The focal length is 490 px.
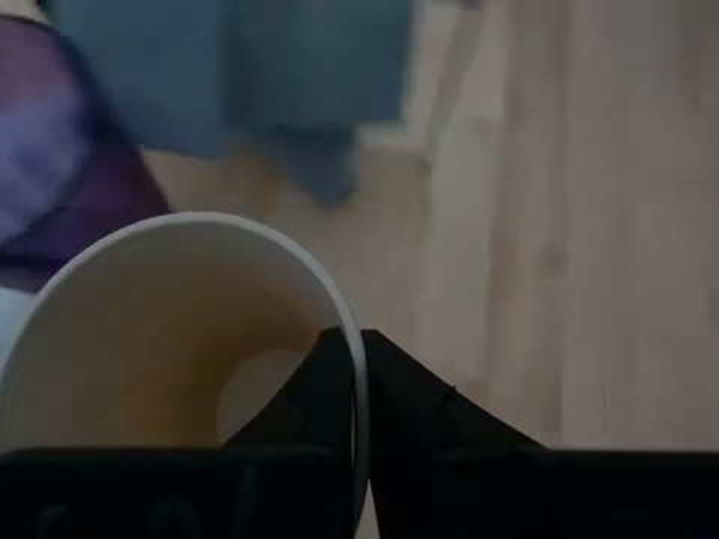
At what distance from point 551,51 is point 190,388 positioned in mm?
386

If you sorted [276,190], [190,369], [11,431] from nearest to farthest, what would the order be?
[11,431] < [190,369] < [276,190]

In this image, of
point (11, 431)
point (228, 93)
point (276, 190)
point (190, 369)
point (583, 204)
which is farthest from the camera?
point (583, 204)

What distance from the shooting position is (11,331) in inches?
11.35

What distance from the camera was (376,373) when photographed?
3.26 inches

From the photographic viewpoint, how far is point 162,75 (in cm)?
20.1

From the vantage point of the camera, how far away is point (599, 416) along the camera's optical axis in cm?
31.8

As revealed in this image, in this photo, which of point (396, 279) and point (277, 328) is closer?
point (277, 328)

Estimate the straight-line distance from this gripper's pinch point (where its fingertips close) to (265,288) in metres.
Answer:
0.03

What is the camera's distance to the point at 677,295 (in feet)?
1.13

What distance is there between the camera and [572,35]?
40.5cm

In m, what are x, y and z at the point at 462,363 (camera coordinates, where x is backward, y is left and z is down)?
(-0.325, -0.066, 0.062)

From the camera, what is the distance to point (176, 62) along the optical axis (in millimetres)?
198

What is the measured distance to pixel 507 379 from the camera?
32.3cm

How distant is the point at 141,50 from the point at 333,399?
18.9 cm

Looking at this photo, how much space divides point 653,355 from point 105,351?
334 millimetres

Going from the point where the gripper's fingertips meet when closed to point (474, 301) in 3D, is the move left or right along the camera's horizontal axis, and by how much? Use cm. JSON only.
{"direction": "right", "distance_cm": 7.7}

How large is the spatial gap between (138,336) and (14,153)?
0.403ft

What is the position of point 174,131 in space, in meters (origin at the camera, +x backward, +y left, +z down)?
(-0.214, 0.085, -0.063)

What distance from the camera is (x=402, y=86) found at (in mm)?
209

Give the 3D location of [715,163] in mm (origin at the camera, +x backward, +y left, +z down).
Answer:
(-373, -256, -76)

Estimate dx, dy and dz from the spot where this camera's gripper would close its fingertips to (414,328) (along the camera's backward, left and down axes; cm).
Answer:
(-21.9, -3.6, 2.0)

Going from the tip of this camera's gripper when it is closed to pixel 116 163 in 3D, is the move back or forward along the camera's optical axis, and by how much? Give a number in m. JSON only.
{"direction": "forward", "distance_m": 0.079}

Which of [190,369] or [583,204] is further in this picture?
[583,204]

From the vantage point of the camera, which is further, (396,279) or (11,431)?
(396,279)

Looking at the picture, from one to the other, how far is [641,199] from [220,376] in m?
0.33

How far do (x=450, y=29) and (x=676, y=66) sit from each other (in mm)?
176
